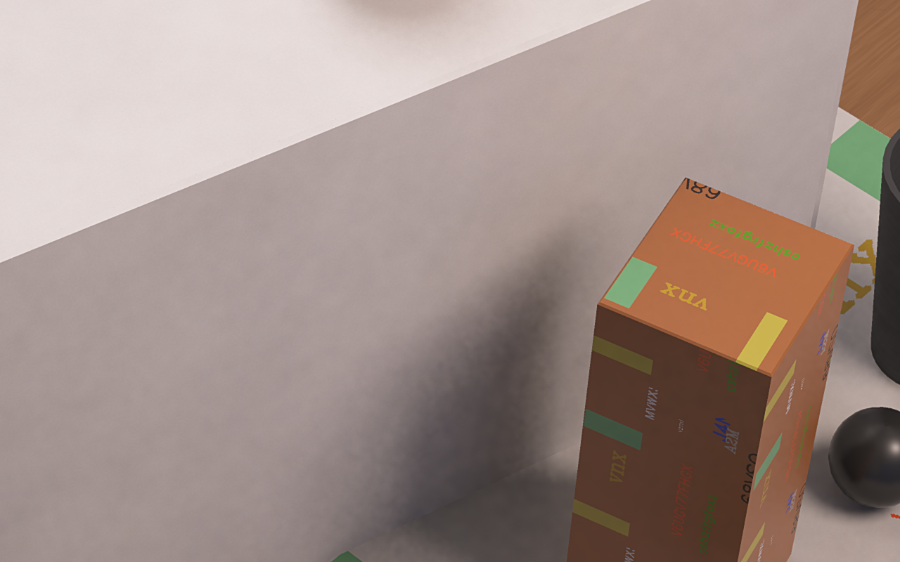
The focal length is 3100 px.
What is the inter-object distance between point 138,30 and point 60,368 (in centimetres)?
12.8

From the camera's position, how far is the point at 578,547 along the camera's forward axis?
1.24 metres

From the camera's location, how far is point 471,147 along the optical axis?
45.44 inches

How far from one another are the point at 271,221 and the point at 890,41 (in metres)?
1.54

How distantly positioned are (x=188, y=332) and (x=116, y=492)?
0.08 m

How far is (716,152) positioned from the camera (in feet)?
4.09

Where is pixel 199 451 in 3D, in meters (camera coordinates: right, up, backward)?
(-0.096, -0.065, -1.185)

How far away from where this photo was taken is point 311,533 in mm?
1266

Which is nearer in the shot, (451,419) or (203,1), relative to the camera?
(203,1)

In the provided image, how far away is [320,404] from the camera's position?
1.21 meters

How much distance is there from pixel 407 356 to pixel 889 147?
237mm

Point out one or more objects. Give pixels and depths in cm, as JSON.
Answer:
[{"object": "ball", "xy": [868, 456], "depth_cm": 129.0}]

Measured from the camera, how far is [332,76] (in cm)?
112.0

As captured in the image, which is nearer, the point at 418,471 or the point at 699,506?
the point at 699,506

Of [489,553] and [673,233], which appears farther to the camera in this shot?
[489,553]

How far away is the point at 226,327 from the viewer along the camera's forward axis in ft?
3.75

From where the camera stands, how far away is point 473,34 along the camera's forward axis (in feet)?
3.73

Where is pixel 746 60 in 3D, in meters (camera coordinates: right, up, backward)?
(0.116, 0.087, -1.216)
